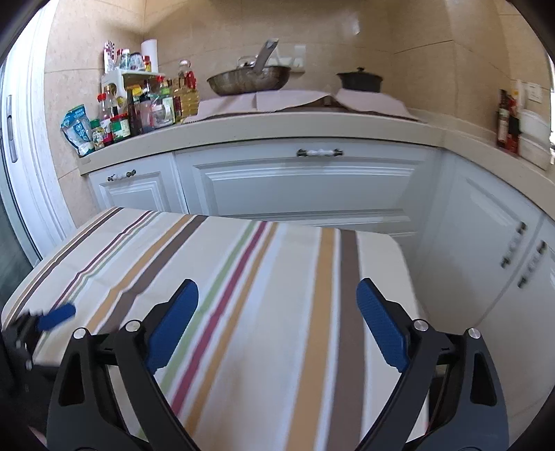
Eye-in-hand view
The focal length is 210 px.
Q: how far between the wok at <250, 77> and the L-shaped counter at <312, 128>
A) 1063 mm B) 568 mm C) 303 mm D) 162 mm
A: C
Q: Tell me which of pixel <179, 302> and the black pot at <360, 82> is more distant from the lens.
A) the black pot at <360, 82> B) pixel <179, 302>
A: A
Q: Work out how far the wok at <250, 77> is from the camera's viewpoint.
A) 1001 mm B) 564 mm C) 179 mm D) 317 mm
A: B
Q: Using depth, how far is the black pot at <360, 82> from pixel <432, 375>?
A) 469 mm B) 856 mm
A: B
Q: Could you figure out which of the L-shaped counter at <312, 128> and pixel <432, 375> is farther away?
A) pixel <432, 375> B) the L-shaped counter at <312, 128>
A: B
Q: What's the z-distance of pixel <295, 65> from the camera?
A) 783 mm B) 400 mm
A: A
